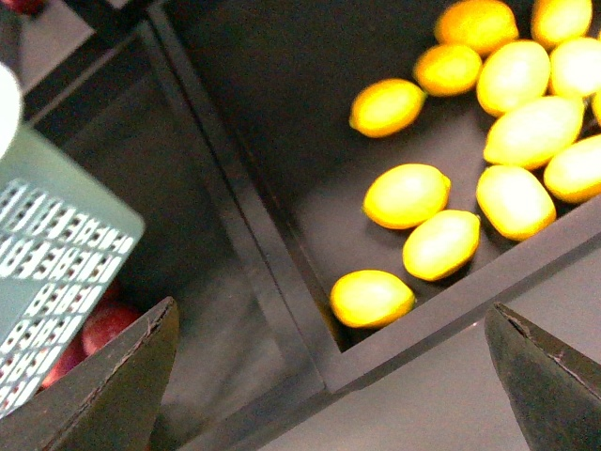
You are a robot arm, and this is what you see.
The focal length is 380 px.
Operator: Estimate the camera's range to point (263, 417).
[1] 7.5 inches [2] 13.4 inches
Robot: 2
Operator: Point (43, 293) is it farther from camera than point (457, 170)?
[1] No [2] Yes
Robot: 1
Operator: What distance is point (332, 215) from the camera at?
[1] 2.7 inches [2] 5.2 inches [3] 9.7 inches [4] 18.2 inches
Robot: 4
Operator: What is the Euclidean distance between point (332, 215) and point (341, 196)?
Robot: 1.0 inches.
